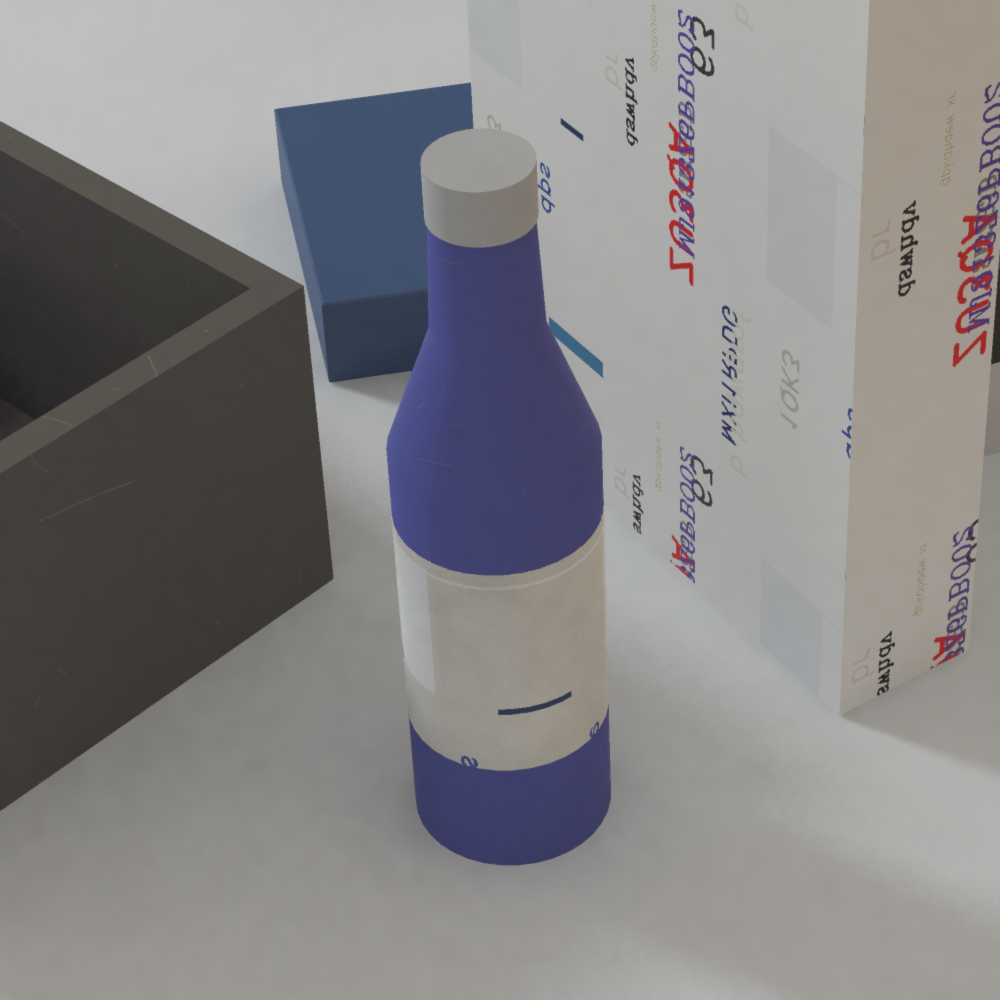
**Question:** What's the camera's distance to the bottle @ (498, 530) (centimeters)?
**Answer:** 81.6

**Question:** How far into the scene is point (770, 417), counting from the camera (centimeters)?
**Answer:** 90.7

**Question:** Work out how far point (191, 636) is from the camera's viewpoint. Use centimeters.
**Answer:** 96.0

**Question:** The bottle @ (498, 530) is how far from point (394, 175) (centimeters)?
**Answer:** 33.9

**Question:** Could you estimate how far point (347, 267) is from the camera (centimeters)?
**Answer:** 108.1

**Question:** How much distance separates the camera from point (394, 175) (centimeters)?
**Answer:** 112.6

**Question:** How far from the camera would you say point (59, 376) is (centimeters)?
**Answer:** 104.4

